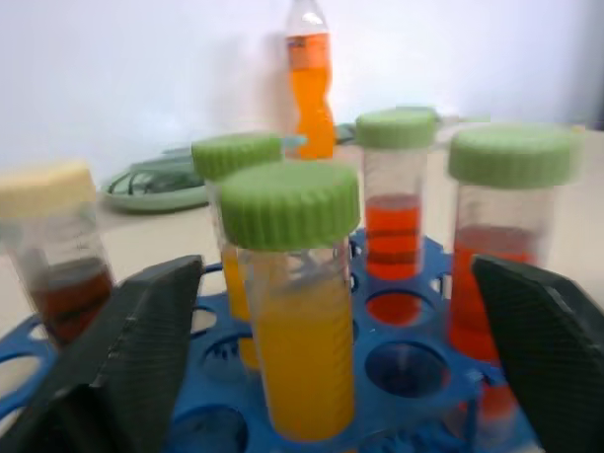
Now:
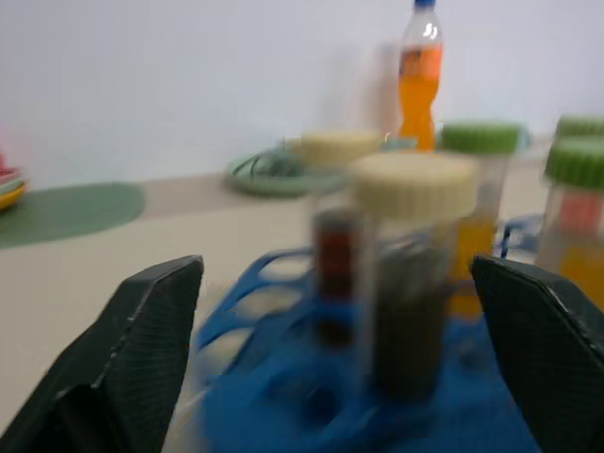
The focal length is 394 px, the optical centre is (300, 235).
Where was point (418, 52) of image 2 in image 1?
[302, 42]
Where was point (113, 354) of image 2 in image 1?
on the gripper
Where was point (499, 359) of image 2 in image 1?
on the gripper
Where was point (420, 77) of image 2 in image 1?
[309, 67]
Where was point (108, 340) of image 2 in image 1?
on the gripper
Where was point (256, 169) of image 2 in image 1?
[135, 185]
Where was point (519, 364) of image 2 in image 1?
on the gripper
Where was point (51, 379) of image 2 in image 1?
on the gripper
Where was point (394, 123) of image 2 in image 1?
[295, 117]
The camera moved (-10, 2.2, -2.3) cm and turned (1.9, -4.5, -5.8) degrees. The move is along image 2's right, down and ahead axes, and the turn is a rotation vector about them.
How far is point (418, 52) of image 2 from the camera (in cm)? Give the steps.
Same point in image 1: (302, 42)
Lens distortion: small
Without the rotation = (302, 42) rotated by (-1.9, 4.5, 5.8) degrees = (351, 60)
Parallax in x = 351 - 418 = -67 px
Pixels from centre = 351 - 300 = 51 px
Depth = (focal length * move right - pixels from centre * move ahead) / parallax = (394 * (-10) - 51 * (-2.3)) / (-67) = (-3940 - (-117.3)) / (-67) = -3822.7 / (-67) = 57.1 cm
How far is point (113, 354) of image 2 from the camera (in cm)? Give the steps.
Same point in image 1: it moves with the camera, so can't triangulate
Depth by eye ≈ 5.9 cm
